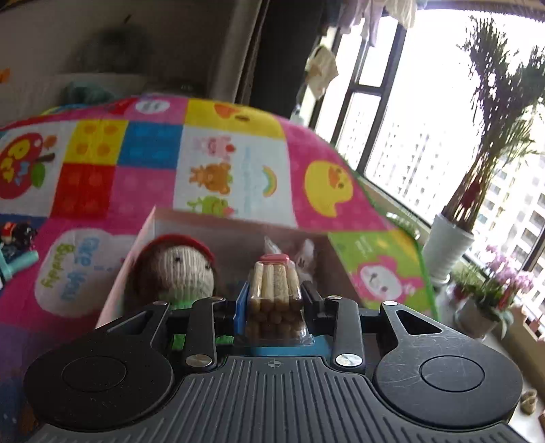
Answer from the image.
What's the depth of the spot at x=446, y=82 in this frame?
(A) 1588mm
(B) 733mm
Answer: (A) 1588mm
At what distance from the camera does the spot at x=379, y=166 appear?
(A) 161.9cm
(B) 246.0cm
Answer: (B) 246.0cm
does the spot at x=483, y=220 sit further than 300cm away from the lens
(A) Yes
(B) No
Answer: (B) No
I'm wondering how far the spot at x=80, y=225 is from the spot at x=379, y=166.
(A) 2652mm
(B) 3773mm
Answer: (A) 2652mm
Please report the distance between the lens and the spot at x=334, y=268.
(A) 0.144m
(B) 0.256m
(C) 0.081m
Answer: (B) 0.256m
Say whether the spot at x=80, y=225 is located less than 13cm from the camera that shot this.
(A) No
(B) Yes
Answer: (A) No
